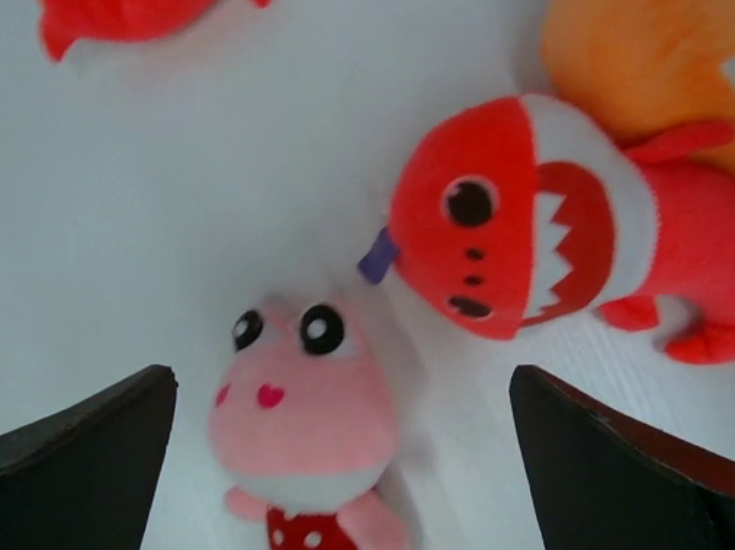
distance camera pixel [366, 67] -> roughly 0.358 m
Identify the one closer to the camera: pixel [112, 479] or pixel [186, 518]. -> pixel [112, 479]
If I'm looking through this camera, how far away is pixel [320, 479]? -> roughly 0.275 m
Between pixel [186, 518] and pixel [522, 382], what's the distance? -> roughly 0.319 m
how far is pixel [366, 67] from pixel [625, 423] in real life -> roughly 0.302 m
